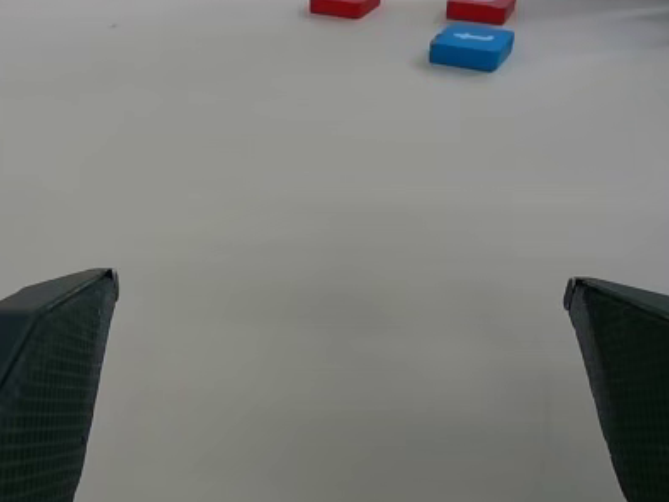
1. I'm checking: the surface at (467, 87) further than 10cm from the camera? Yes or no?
yes
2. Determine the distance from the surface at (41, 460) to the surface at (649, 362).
about 7.0cm
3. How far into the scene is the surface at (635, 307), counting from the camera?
about 8.6cm
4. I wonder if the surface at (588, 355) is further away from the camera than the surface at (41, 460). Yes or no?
yes
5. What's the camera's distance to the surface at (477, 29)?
about 31.0cm
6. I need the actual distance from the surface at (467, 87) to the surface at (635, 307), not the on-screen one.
about 21.4cm
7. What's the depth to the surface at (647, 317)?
about 8.3cm
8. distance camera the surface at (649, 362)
about 8.2cm
